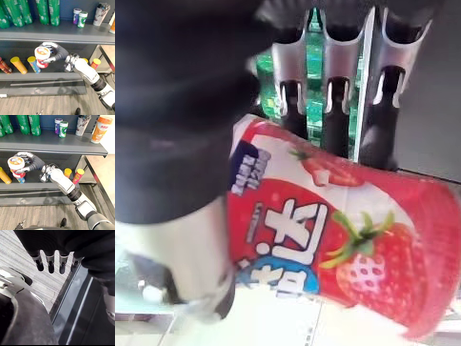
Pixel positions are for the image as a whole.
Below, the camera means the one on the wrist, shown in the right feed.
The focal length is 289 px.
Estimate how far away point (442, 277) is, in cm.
9.3
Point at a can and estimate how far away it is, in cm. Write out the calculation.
Position in the image: (352, 243)
Opposite edges: (317, 295), (359, 166)
Size in the image = sqrt((359 - 317)^2 + (295 - 166)^2) = 136 px
Real size: about 4.6 cm
Depth = focal length * real size / size in the image = 289 * 4.6 / 136 = 9.8 cm
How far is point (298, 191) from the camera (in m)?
0.097
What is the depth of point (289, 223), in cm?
9.5
